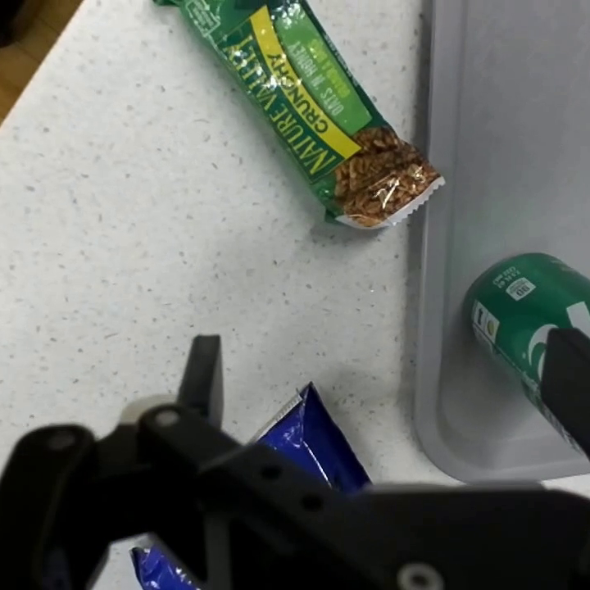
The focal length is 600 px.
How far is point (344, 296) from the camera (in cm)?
30.1
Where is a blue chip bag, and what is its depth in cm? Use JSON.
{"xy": [303, 435], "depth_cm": 30.3}
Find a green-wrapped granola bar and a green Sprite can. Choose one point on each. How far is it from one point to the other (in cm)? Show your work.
Green-wrapped granola bar: pixel (373, 179), depth ≈ 25.4 cm
Green Sprite can: pixel (529, 297), depth ≈ 26.3 cm
Gap in the image plane ≈ 8.7 cm
Depth gap = 26.3 − 25.4 = 0.9 cm
Distance = √(gap in the image plane² + depth gap²) = √(8.7² + 0.9²) = 8.7 cm
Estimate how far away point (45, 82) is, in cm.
24.5
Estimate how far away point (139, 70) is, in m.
0.248
